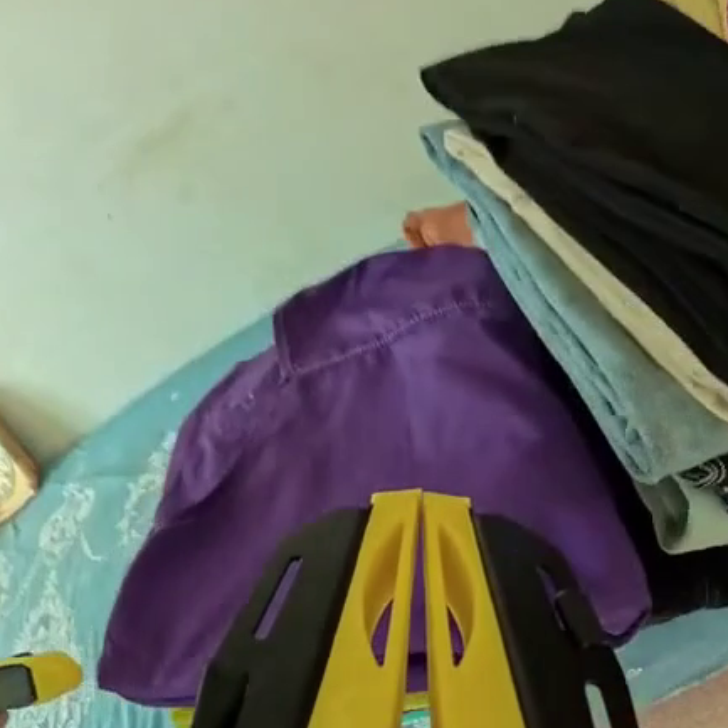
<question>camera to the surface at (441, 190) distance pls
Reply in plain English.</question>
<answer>The depth of the surface at (441, 190) is 1.24 m.</answer>
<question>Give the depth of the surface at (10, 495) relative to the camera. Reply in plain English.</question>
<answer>In camera coordinates, the surface at (10, 495) has a depth of 1.33 m.</answer>
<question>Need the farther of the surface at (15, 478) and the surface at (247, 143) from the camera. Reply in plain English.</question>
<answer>Given the surface at (15, 478) and the surface at (247, 143), the farther one from the lens is the surface at (15, 478).</answer>
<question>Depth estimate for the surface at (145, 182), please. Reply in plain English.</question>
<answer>In this image, the depth of the surface at (145, 182) is roughly 1.09 m.</answer>
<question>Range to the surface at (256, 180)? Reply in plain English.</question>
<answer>In camera coordinates, the surface at (256, 180) has a depth of 1.15 m.</answer>
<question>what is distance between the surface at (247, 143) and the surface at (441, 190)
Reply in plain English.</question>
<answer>A straight line from the surface at (247, 143) to the surface at (441, 190) would be 0.50 m long.</answer>
